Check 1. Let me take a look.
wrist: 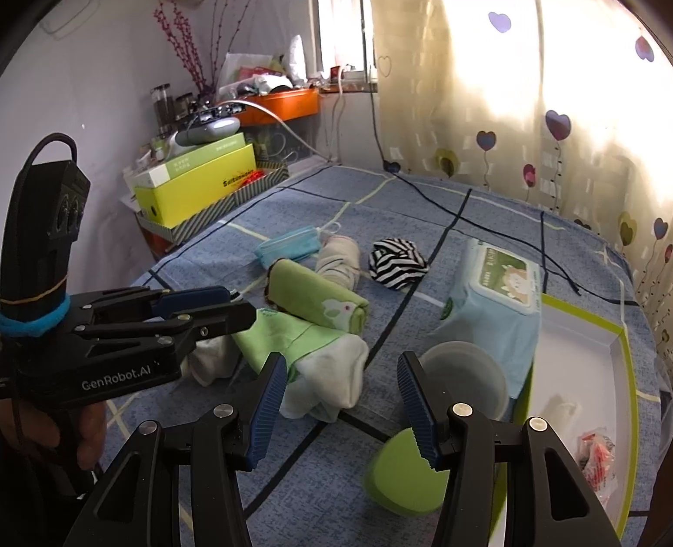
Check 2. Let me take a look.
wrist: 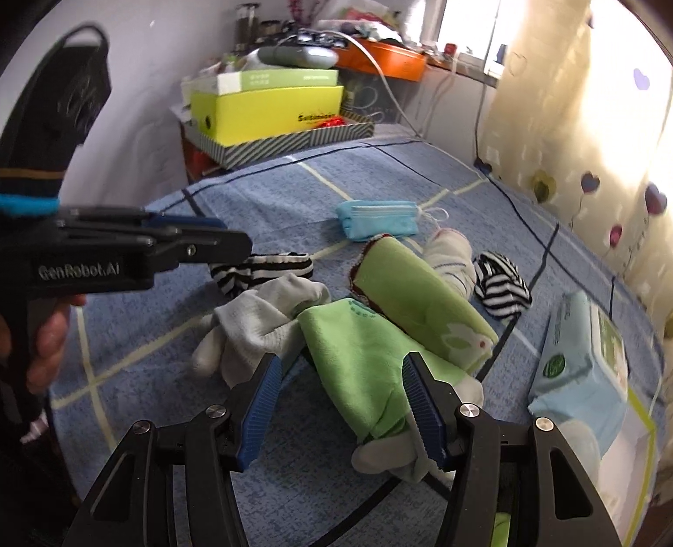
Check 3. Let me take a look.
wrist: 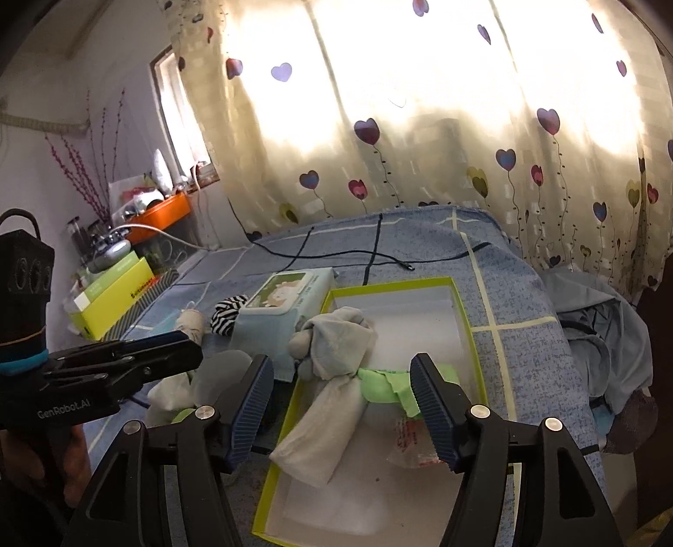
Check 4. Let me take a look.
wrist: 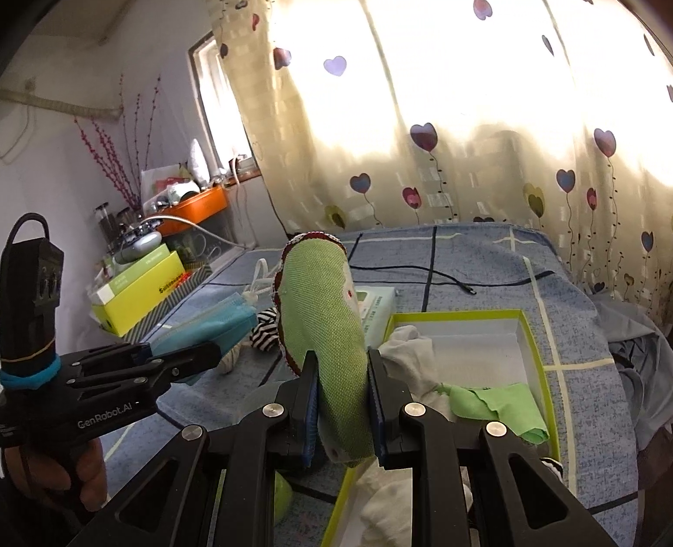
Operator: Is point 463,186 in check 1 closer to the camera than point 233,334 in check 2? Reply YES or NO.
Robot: NO.
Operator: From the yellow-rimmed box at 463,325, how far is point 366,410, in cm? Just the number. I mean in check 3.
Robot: 12.2
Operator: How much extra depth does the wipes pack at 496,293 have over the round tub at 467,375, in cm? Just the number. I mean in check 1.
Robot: 3.6
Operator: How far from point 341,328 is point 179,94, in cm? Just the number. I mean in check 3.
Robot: 99.9
